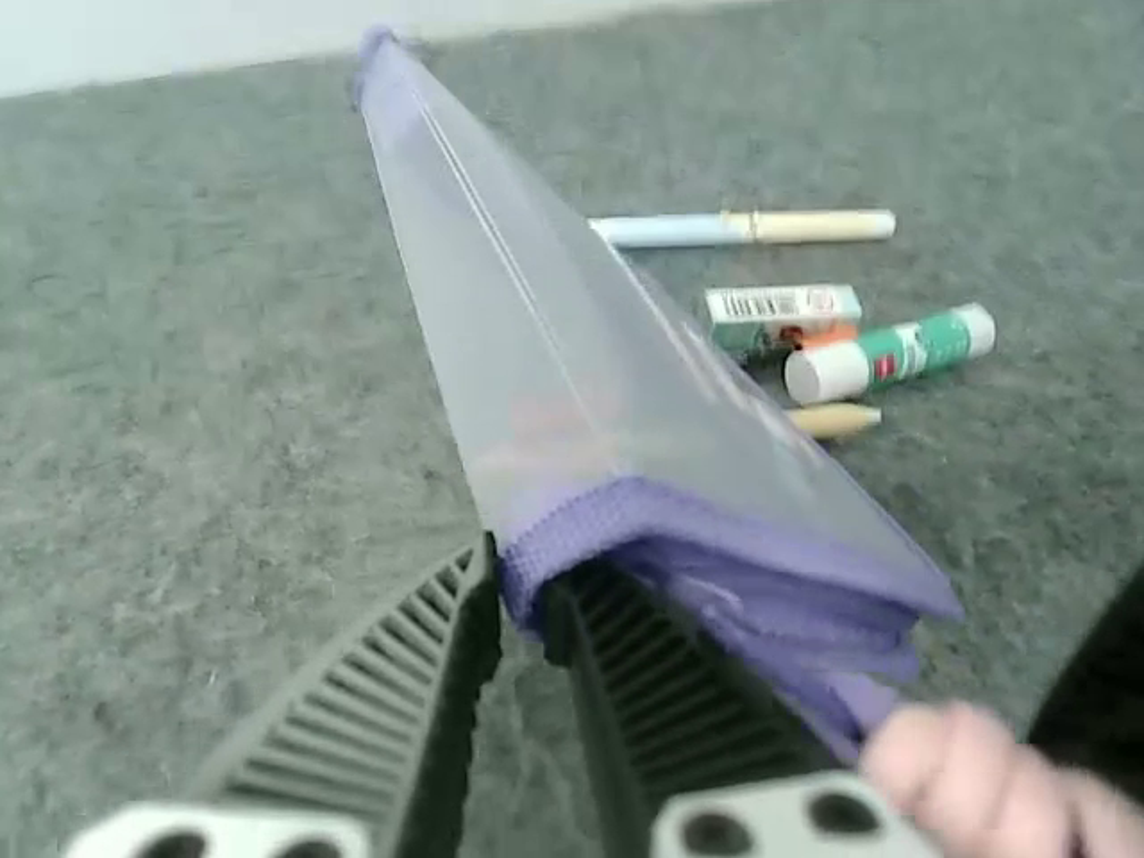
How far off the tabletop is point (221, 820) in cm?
Its height is 13.2 centimeters.
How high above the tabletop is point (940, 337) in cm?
Its height is 1.7 centimeters.
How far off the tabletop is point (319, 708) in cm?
It's 12.1 centimeters up.
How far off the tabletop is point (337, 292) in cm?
It's 0.0 centimeters up.
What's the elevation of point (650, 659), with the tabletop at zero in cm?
Its height is 11.8 centimeters.
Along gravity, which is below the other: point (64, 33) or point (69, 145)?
It's point (69, 145).
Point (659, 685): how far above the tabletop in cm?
Its height is 11.9 centimeters.
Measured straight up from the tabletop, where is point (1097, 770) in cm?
It's 12.6 centimeters up.
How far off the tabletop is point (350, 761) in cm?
It's 12.5 centimeters up.
